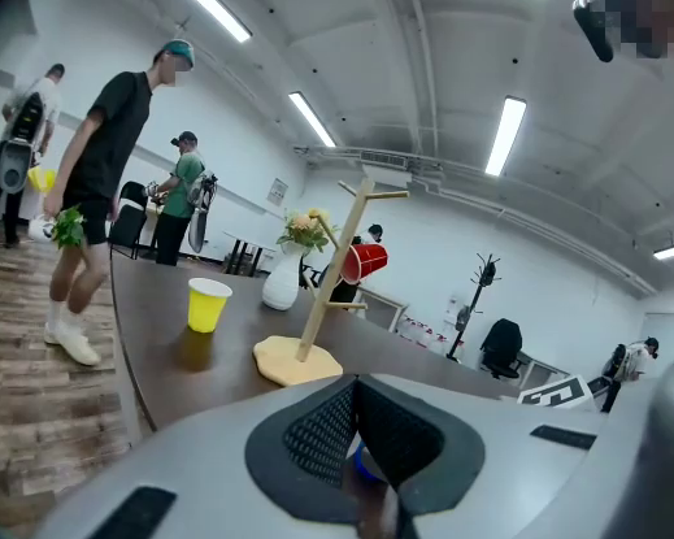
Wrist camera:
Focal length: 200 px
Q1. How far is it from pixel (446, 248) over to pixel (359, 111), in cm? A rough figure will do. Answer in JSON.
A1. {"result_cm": 276}

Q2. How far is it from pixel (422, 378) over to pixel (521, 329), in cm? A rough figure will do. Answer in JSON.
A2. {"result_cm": 342}

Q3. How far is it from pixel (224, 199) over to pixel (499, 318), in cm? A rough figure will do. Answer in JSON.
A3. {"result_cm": 524}

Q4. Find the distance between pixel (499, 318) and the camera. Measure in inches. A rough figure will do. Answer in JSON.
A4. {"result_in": 99}

